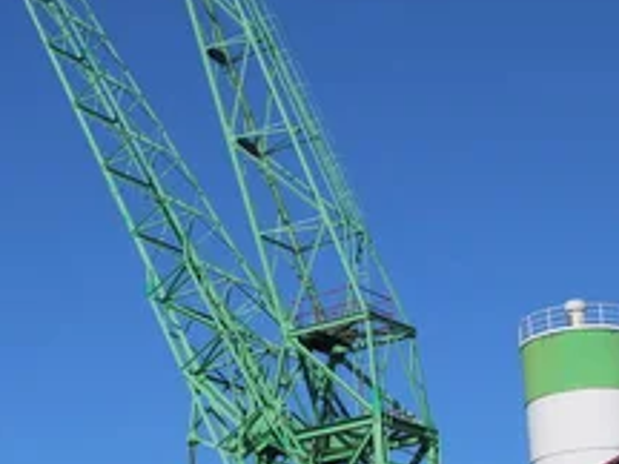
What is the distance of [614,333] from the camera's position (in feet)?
226

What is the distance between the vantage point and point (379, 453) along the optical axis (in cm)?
5419

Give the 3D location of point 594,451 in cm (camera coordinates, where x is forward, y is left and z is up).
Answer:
(6713, -965, -745)

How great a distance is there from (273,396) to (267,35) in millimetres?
11439

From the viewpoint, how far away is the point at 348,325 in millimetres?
56488

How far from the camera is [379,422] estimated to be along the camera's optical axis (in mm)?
54671

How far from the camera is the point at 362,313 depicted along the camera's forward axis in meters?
56.4

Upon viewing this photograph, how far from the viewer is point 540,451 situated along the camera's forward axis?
68377mm

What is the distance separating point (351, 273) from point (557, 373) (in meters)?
13.7

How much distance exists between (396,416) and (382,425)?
81 cm

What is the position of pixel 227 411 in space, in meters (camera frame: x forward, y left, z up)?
(56.86, 2.37, -5.21)

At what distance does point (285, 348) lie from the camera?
57.0m

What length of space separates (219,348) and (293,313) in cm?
242

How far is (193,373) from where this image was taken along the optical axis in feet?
189

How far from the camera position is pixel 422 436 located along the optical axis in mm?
56434

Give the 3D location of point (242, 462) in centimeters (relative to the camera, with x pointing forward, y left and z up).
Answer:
(5608, 192, -662)

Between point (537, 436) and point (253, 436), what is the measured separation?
16.0m
